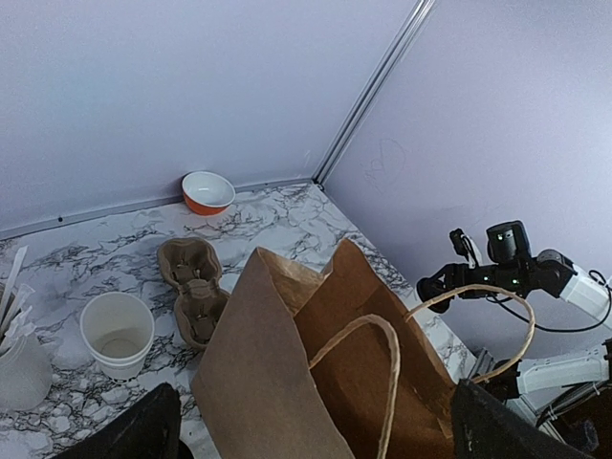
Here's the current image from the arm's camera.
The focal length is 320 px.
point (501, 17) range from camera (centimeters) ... 56.9
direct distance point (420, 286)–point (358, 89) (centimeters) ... 55.5
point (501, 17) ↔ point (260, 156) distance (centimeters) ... 71.3
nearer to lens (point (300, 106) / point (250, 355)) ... point (250, 355)
